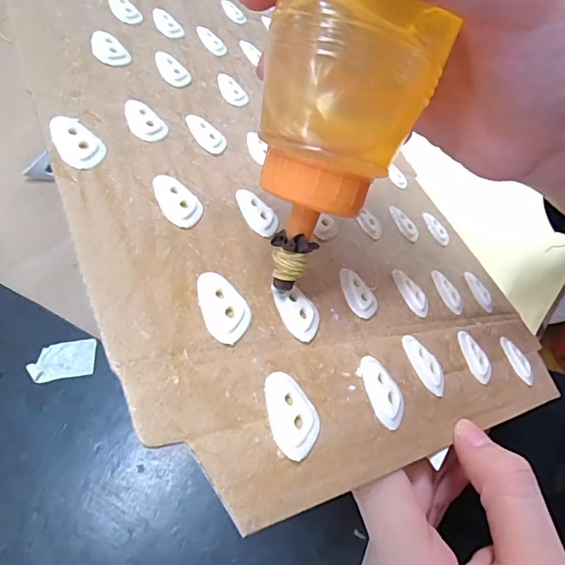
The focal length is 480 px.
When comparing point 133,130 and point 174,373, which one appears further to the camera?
point 133,130

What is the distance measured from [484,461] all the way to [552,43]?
0.134 m

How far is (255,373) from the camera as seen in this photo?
14.4 cm

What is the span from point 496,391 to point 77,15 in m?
0.256

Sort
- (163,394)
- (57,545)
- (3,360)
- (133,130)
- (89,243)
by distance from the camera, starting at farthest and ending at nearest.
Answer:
(3,360), (57,545), (133,130), (89,243), (163,394)

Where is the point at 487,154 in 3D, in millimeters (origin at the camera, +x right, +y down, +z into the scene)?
(80, -50, 188)

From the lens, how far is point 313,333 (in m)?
0.166

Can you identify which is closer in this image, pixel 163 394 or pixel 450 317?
pixel 163 394

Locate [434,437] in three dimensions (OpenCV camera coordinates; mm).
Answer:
(55, 56, 173)

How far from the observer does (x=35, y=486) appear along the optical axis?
241 millimetres

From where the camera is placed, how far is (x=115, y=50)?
215mm

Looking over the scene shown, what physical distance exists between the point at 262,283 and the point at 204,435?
6.3 cm

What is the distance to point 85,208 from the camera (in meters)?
0.152

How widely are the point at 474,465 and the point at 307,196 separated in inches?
4.34

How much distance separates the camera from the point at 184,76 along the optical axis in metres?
0.235

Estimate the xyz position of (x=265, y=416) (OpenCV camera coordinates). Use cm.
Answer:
(-0.5, 3.8, 13.6)

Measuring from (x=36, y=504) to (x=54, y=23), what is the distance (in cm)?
22.6

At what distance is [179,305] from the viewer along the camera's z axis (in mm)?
146

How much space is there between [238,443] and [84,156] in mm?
110

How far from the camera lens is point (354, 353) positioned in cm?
17.4

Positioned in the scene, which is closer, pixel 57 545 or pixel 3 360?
pixel 57 545

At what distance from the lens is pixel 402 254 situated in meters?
0.245

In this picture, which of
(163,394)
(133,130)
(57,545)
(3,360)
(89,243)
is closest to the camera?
(163,394)
